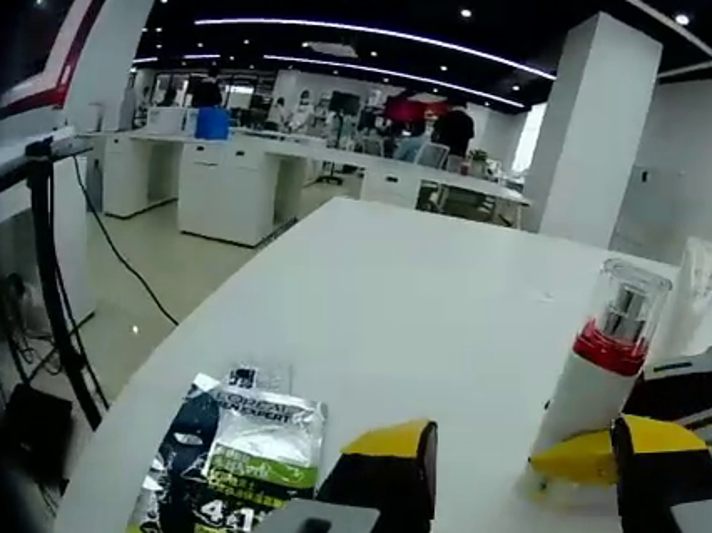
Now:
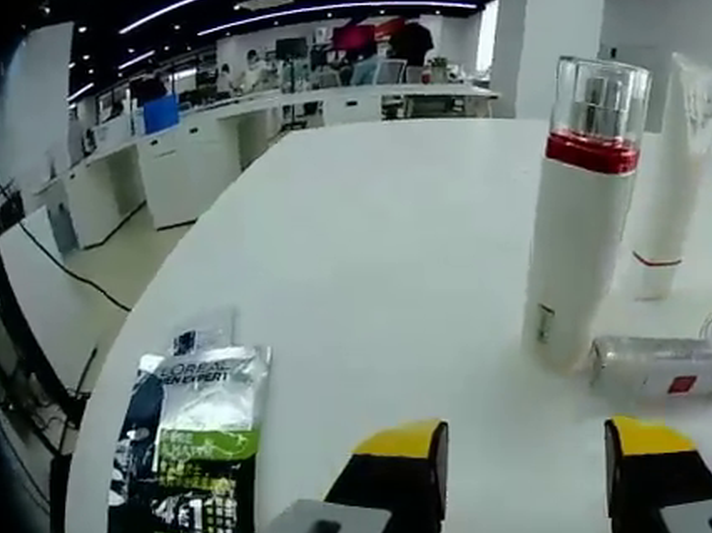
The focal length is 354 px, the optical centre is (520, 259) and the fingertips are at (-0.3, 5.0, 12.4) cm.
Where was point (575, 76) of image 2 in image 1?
[610, 282]
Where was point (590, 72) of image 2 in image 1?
[622, 283]
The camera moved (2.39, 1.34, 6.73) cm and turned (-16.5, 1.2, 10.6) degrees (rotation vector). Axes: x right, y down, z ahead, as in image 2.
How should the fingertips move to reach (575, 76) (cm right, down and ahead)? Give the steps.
Same point in image 1: (610, 282)
Lens distortion: too large to triangulate
Estimated depth ≈ 14.0 cm
Right of the camera ≈ 2.5 cm
Down from the camera ≈ -8.1 cm
From the fingertips = (right, down, depth) - fingertips = (2.5, -8.1, 14.0) - (-0.3, 5.0, 12.4) = (2.8, -13.1, 1.6) cm
Between the fingers? no
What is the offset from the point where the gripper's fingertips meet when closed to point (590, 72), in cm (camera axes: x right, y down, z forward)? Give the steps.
Same point in image 1: (622, 283)
Lens distortion: too large to triangulate
Estimated depth ≈ 13.7 cm
Right of the camera ≈ 3.1 cm
Down from the camera ≈ -8.2 cm
From the fingertips = (right, down, depth) - fingertips = (3.1, -8.2, 13.7) - (-0.3, 5.0, 12.4) = (3.4, -13.2, 1.3) cm
Between the fingers? no
